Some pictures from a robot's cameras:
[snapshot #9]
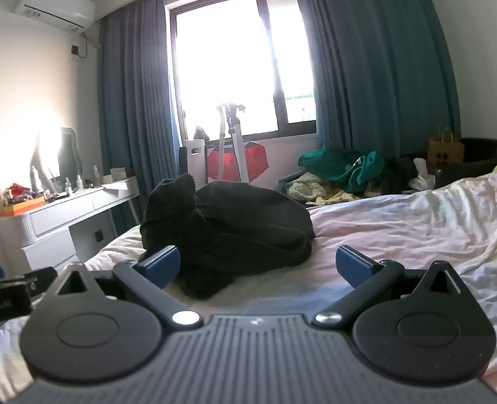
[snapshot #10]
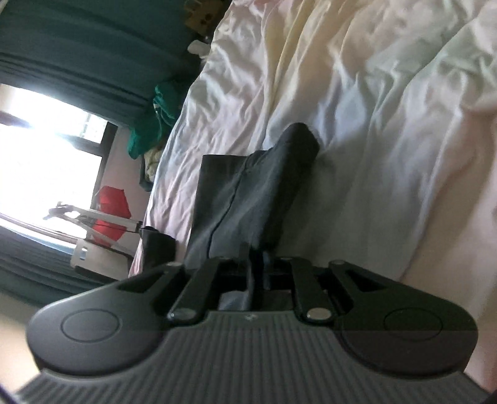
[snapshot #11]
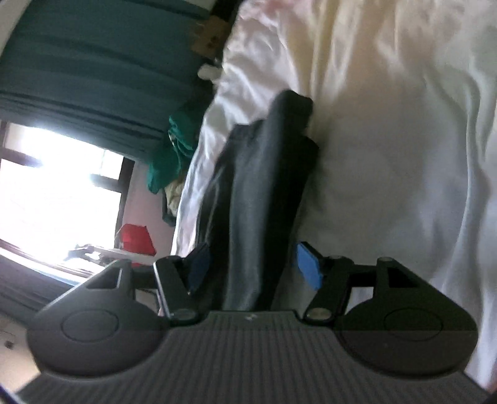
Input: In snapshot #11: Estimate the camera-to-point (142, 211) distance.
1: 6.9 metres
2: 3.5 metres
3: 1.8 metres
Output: 3
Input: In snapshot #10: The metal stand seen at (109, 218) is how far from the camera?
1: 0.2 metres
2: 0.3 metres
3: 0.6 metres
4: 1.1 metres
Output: 4
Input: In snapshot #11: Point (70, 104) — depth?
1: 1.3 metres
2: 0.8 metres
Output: 1
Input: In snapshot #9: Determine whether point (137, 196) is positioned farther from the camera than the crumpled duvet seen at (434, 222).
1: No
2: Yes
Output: 2
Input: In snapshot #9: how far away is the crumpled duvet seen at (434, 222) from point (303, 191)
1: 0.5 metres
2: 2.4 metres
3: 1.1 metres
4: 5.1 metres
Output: 3
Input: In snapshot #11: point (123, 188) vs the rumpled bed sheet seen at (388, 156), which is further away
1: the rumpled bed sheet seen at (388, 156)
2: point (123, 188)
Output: 2
